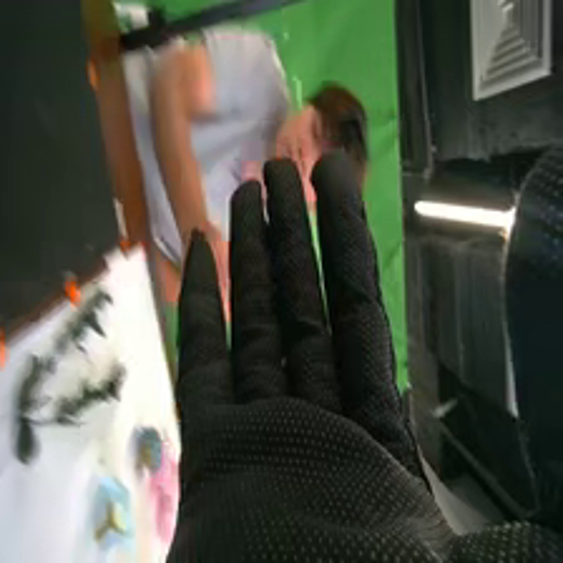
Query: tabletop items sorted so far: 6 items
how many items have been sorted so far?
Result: 6 items have been sorted so far.
Query: Guess how far the point at (x=31, y=28) is from the lens. Roughly is fine. Reply in plain English.
Result: Measured from the camera, the point at (x=31, y=28) is 9 in away.
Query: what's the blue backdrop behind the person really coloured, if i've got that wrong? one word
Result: green
Query: Estimate the camera's range to the spot at (x=164, y=491). Roughly is fine. Reply in plain English.
Result: Measured from the camera, the spot at (x=164, y=491) is 13 in away.
Query: Does the point at (x=478, y=310) fall at a range of less than 40 in from the camera? Reply YES or NO.
Result: NO
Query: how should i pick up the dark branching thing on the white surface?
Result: gently, by its stem
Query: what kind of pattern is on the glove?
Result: tiny light dots
